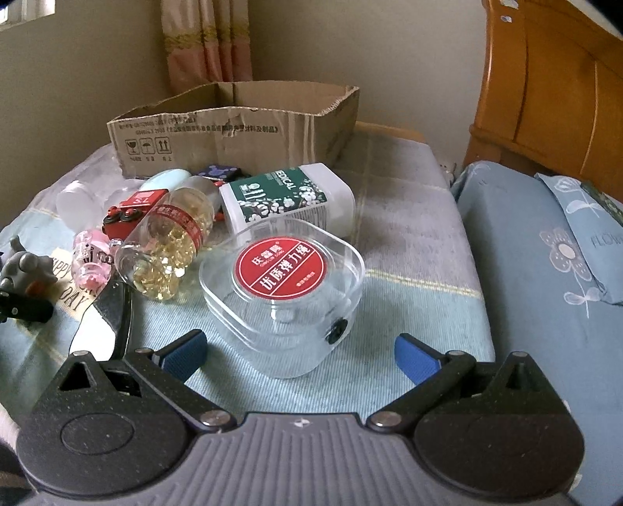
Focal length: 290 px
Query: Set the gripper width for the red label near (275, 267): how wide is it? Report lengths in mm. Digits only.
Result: 44
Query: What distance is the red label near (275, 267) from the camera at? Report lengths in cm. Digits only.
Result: 14.0
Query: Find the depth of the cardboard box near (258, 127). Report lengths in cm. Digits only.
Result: 22.3
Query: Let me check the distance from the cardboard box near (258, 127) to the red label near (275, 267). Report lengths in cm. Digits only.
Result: 14.6
